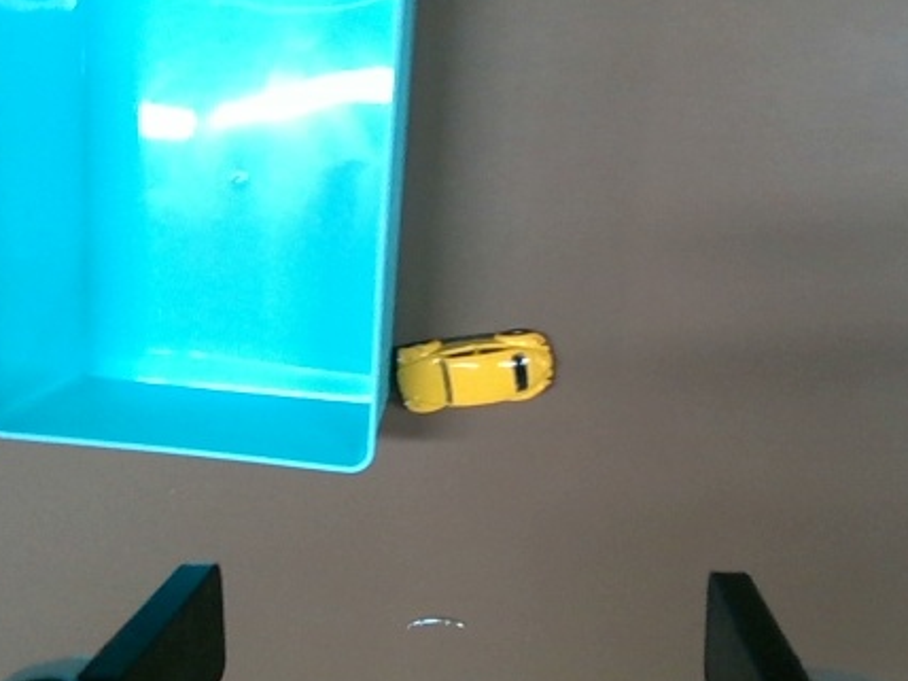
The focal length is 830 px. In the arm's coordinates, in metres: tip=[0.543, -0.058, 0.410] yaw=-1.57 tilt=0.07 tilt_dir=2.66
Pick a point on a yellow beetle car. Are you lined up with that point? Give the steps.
Yellow beetle car: pixel (480, 368)
Going straight down, the gripper lands at: (522, 309)
Gap right in the picture ≈ -0.028 m
Gap up in the picture ≈ -0.034 m
Picture right, in the arm's axes = (cos(yaw), sin(yaw)) = (cos(-1.57), sin(-1.57)) = (0.001, -1.000)
Picture up, in the arm's axes = (-sin(yaw), cos(yaw)) = (1.000, 0.001)
Move = gap right · picture right + gap up · picture up = -0.028 · (0.001, -1.000) + (-0.034) · (1.000, 0.001) = (-0.034, 0.028) m
Goal = tip + move = (0.543, -0.058) + (-0.034, 0.028) = (0.509, -0.030) m
Distance to move = √((-0.034)² + 0.028²) = 0.044 m
Lined up (within 0.02 m)? 0.044 ≥ 0.02, so no
